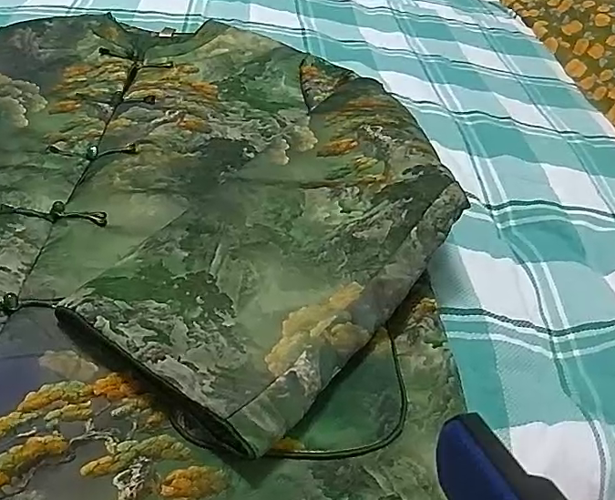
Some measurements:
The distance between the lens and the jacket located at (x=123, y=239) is 369 mm.
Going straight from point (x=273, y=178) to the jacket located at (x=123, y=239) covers 122 mm.
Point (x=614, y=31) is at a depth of 928 mm.
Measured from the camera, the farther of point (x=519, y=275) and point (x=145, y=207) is point (x=519, y=275).
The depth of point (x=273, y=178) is 419 mm.
